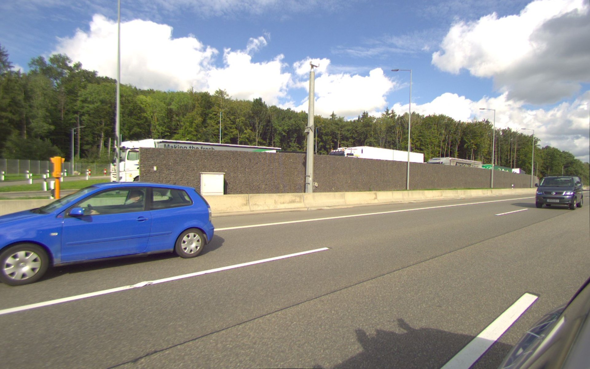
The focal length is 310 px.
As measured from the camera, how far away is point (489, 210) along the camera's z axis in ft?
52.8

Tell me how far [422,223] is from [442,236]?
2677mm

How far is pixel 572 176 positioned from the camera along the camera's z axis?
19.0 metres

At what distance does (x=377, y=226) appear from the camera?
403 inches

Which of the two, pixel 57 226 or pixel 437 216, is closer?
pixel 57 226

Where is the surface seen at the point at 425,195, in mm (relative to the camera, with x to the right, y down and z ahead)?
(11266, 1139, 25653)

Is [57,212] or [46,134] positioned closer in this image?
[57,212]

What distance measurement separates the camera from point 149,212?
542cm

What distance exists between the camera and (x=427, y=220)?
11.8m

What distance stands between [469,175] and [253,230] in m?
41.3

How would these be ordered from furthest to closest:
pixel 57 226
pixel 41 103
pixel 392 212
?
pixel 41 103, pixel 392 212, pixel 57 226

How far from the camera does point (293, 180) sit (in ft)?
69.9

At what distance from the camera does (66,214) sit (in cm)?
485

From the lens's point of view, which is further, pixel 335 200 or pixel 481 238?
pixel 335 200

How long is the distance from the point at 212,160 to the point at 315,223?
31.5 feet

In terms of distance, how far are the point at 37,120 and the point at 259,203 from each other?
265ft

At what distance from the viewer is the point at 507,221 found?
1177cm

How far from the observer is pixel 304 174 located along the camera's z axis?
21901 millimetres

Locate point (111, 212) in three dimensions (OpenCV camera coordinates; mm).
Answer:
(-3002, 508, 5104)

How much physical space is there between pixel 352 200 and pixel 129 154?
1678 centimetres

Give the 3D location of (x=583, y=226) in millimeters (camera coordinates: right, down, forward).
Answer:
(10268, 1523, 10730)

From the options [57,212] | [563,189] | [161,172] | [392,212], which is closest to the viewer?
[57,212]

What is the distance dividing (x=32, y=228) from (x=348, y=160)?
2221cm
